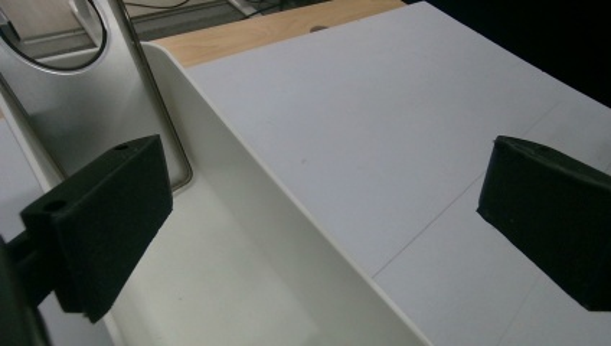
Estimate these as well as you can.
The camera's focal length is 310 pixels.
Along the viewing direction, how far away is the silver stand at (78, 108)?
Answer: 7.8 in
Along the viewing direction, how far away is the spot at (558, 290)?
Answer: 10.5 in
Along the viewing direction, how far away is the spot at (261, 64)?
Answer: 15.3 in
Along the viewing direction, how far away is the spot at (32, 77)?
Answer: 7.1 in
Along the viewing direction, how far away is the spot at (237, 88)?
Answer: 13.9 in
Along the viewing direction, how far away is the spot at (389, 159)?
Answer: 12.8 in
